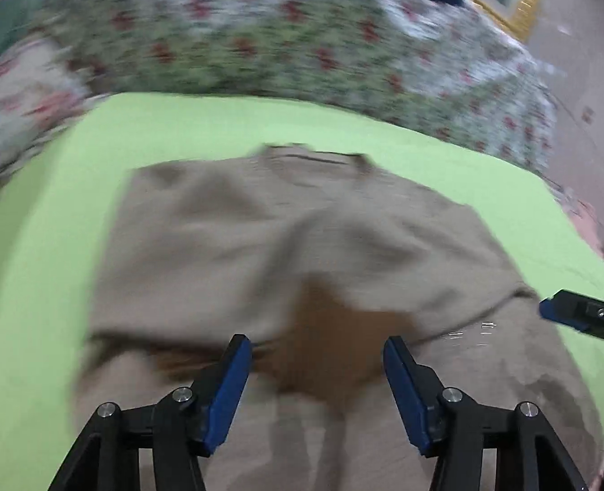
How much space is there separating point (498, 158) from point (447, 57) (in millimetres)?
345

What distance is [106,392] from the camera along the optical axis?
113 millimetres

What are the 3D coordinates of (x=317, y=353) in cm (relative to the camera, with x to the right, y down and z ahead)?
(0.9, 7.0, 17.0)

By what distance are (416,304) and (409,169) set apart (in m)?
0.27

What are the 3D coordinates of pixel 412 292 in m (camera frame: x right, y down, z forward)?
(0.098, 0.041, 0.229)

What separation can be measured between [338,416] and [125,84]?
59.5cm

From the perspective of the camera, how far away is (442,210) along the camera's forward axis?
1.151 ft

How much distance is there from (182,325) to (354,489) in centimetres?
14.6

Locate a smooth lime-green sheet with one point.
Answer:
(30, 281)

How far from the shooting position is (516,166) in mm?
640

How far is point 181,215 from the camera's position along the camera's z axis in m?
0.23

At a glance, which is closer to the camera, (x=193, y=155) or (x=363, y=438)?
(x=363, y=438)

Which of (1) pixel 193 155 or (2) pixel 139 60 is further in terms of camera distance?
(2) pixel 139 60

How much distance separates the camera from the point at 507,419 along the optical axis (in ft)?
0.18

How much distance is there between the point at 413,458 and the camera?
12.4cm

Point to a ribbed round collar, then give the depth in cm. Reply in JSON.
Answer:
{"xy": [309, 152], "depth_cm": 34.5}

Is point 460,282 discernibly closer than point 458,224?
Yes

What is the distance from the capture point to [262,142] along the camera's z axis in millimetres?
346

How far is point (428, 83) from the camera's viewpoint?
1.549 ft
